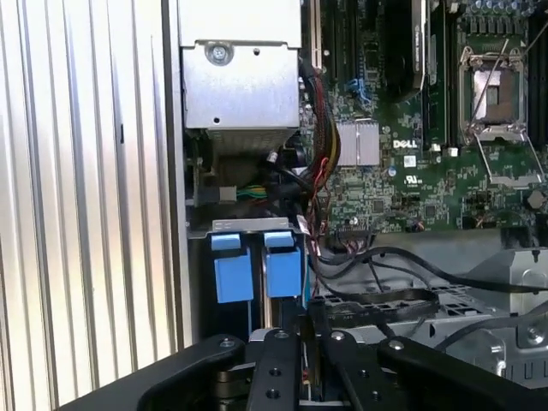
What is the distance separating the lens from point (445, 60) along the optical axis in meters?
0.340

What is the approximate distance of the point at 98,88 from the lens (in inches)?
12.78

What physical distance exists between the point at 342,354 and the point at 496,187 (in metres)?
0.364

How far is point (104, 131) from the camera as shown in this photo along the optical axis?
1.072ft

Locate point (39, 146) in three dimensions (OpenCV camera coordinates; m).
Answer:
(-0.221, -0.060, 0.317)

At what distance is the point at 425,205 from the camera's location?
0.359m

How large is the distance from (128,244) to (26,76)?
0.183 metres

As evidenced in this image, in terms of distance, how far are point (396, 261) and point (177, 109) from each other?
0.947 ft

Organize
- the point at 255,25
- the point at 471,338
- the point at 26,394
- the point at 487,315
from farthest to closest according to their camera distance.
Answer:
the point at 26,394 → the point at 487,315 → the point at 471,338 → the point at 255,25

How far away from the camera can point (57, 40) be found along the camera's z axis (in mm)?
317

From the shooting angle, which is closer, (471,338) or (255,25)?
(255,25)

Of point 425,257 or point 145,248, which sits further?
point 425,257

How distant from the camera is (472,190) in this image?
367 millimetres

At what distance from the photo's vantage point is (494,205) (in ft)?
1.213

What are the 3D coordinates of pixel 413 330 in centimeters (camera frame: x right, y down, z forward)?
(11.5, 9.9, 27.5)

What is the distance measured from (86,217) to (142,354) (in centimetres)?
14.7

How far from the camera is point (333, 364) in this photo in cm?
8.9

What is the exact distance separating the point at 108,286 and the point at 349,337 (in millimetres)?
296

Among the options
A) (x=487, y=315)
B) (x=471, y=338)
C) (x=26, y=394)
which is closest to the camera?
(x=471, y=338)

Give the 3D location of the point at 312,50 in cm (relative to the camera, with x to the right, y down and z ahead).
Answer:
(3.7, -15.0, 31.9)

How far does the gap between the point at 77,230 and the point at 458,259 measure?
40.3cm

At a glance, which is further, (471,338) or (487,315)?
(487,315)

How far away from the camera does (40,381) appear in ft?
1.060
